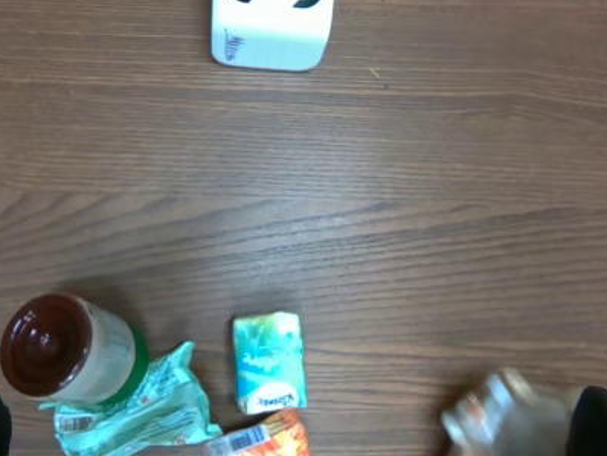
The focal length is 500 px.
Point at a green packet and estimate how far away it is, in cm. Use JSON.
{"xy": [160, 418], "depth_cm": 36.4}
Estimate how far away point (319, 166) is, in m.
0.421
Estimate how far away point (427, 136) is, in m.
0.434
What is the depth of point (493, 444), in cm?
39.4
